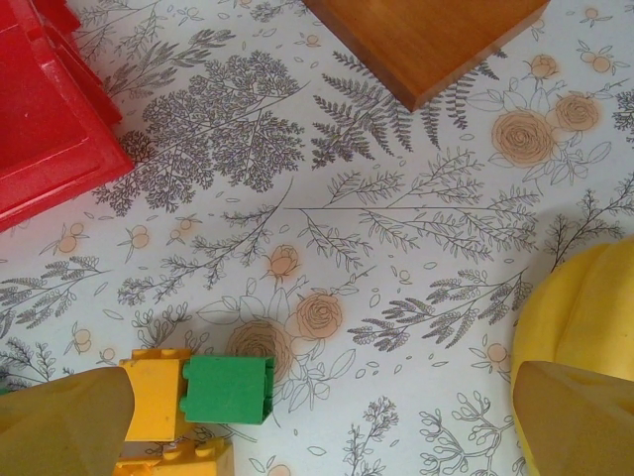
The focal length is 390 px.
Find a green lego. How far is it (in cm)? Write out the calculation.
Position in the image: (230, 389)
Edges: (225, 422), (227, 356)
Span in the image = √((227 - 225)² + (422 - 356)²) = 66 px
Real span ≈ 3.1 cm
Depth = focal length × real span / span in the image = 390 × 3.1 / 66 = 18.3 cm
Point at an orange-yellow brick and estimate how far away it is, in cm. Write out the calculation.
Position in the image: (155, 369)
Edges: (155, 349), (157, 440)
Span in the image = √((157 - 155)² + (440 - 349)²) = 91 px
Real span ≈ 4.4 cm
Depth = focal length × real span / span in the image = 390 × 4.4 / 91 = 18.9 cm
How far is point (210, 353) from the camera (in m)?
0.23
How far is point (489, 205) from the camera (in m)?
0.24
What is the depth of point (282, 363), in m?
0.22
